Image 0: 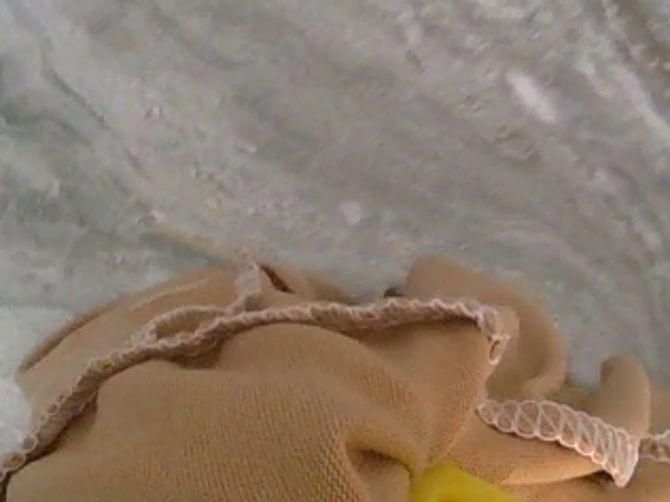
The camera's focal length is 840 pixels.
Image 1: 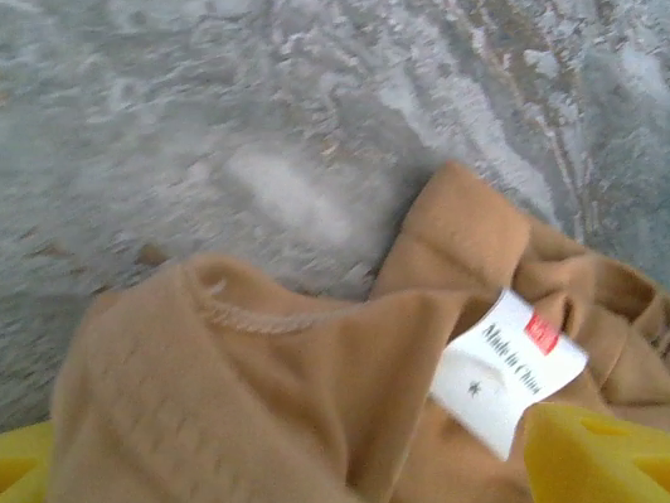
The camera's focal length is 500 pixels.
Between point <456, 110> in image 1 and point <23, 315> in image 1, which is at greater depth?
point <456, 110> in image 1
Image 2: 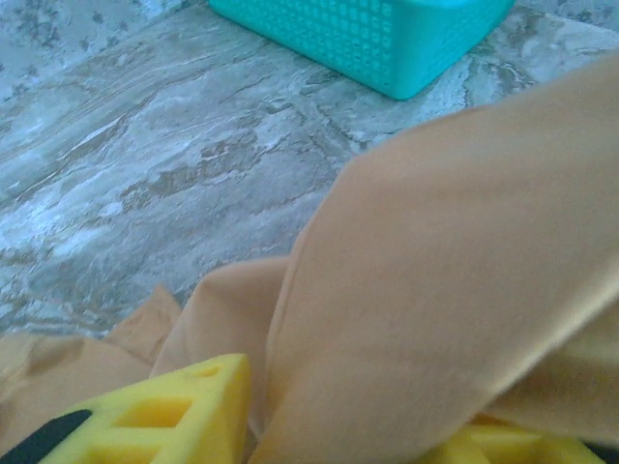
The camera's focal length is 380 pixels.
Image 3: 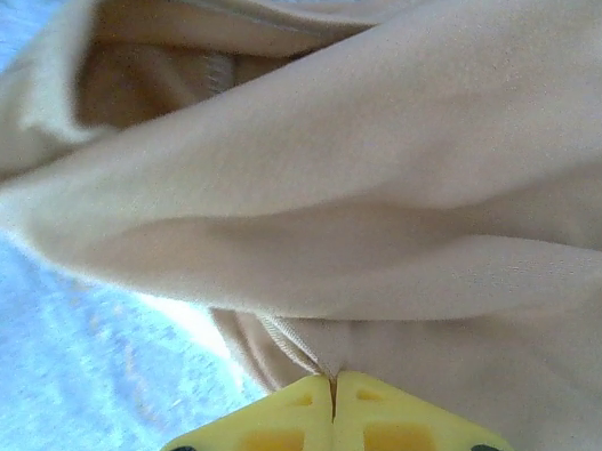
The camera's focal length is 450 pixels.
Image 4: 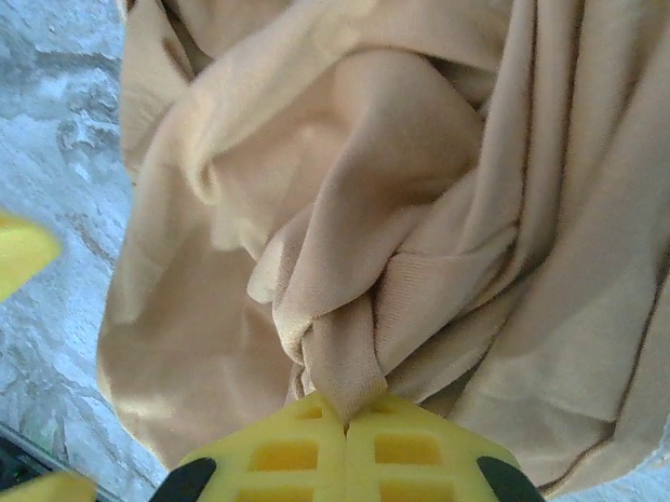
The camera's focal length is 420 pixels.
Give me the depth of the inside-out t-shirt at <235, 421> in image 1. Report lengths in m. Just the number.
0.069
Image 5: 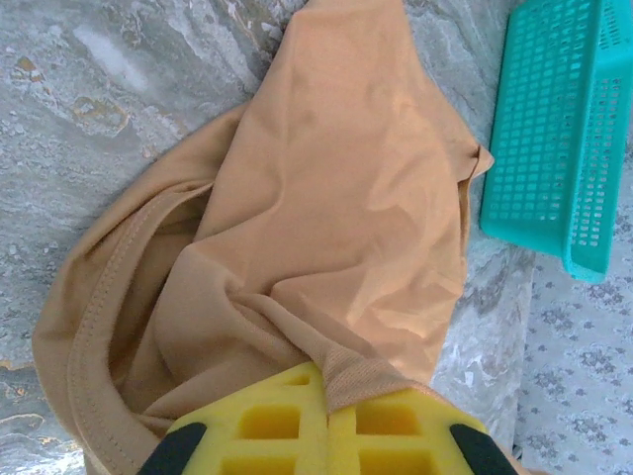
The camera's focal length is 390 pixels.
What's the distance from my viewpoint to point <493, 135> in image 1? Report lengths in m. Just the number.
0.144
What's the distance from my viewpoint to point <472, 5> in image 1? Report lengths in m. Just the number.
0.136
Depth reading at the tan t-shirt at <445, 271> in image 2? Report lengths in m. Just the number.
0.064
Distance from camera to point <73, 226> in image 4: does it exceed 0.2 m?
Yes
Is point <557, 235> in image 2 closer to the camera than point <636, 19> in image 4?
Yes
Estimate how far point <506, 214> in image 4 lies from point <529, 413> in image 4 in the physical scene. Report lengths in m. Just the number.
0.050
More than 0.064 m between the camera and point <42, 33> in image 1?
Yes
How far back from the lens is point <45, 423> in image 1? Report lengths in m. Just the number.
0.083
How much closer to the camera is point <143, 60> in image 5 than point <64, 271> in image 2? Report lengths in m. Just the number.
0.069
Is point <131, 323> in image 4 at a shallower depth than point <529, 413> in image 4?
No
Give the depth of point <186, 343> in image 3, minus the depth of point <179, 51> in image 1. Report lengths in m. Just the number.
0.052
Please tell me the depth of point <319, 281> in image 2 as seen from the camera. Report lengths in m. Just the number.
0.086
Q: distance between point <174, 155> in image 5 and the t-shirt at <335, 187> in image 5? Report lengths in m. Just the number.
0.107
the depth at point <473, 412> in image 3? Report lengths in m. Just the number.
0.124
